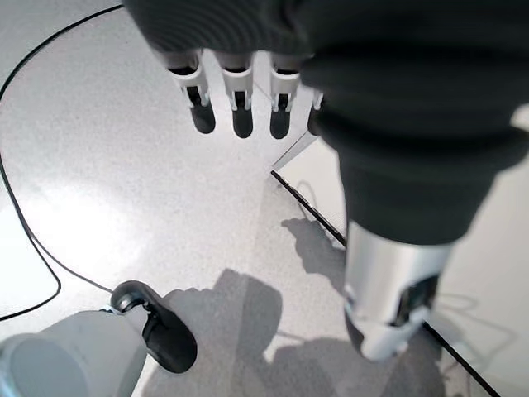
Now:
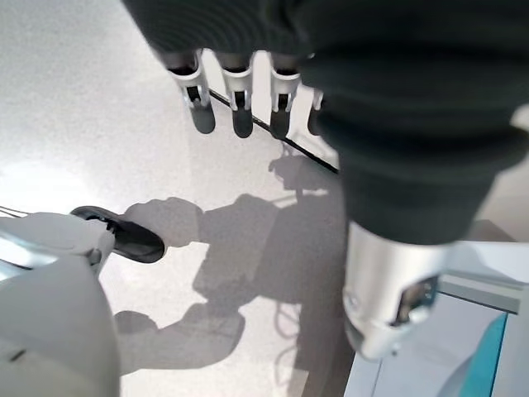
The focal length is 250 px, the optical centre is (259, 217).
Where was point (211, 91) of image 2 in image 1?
[304, 197]
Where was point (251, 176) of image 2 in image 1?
[322, 293]
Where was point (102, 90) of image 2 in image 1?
[203, 174]
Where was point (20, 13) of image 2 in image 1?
[160, 98]
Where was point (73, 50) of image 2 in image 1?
[192, 136]
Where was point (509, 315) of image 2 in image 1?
out of view
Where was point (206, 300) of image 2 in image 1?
out of view
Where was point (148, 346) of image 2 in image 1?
out of view
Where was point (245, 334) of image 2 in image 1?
out of view
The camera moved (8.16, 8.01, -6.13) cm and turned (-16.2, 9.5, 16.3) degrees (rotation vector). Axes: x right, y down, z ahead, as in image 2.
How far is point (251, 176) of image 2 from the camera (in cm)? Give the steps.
Same point in image 1: (322, 293)
Lens distortion: small
Without the rotation = (322, 293) rotated by (16.2, -9.5, -16.3) degrees = (286, 206)
Parallax in x = 286 − 251 = 35 px
Pixels from centre = 286 − 259 = 27 px
Depth = (focal length × move right − pixels from centre × move ahead) / parallax = (250 × 8.16 − 27 × (-6.13)) / 35 = (2040 − (-165.51)) / 35 = 2205.51 / 35 = 63.0 cm
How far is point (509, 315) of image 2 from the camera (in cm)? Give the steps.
Same point in image 1: out of view, so can't triangulate
Depth ≈ 39.6 cm
